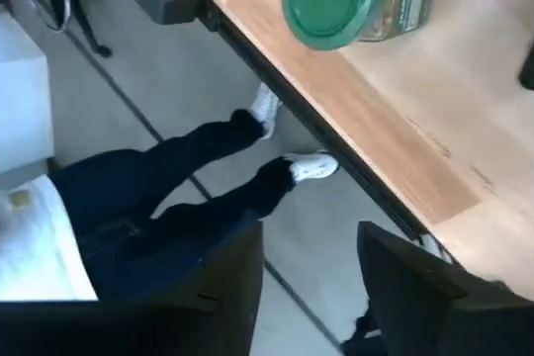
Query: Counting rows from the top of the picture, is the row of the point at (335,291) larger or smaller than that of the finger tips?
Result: Larger
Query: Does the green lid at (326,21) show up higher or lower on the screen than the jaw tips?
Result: Higher
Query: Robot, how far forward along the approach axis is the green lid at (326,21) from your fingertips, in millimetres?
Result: About 57 millimetres
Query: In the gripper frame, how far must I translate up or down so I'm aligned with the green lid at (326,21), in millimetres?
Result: 71 millimetres up
